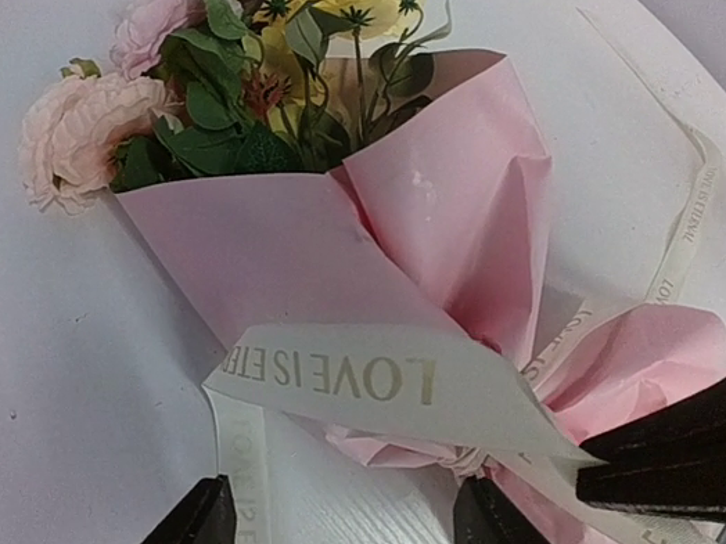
Q: Could you figure out which of pixel (420, 492) and pixel (613, 497) is farther away? Format: JSON
A: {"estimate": "pixel (420, 492)"}
Q: I need the actual distance from pixel (420, 492) to pixel (430, 411), not the on-screen one. Answer in mm. Format: JSON
A: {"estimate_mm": 151}
Q: Which one is farther, camera-wise: pixel (521, 523) or pixel (132, 385)? Format: JSON
A: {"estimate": "pixel (132, 385)"}
Q: Tell me the distance between the camera and pixel (430, 411). Answer in mm. Format: JSON
A: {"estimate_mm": 90}
Q: Find out if pixel (583, 147) is farther than 100 mm from the camera
Format: JSON
A: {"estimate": true}
Q: What's the z-distance of pixel (499, 152) from the camera, in mm? Format: JSON
A: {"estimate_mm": 186}
Q: How much distance lies between pixel (499, 152) and pixel (521, 523), point to point, in mm? Format: JSON
A: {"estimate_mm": 150}
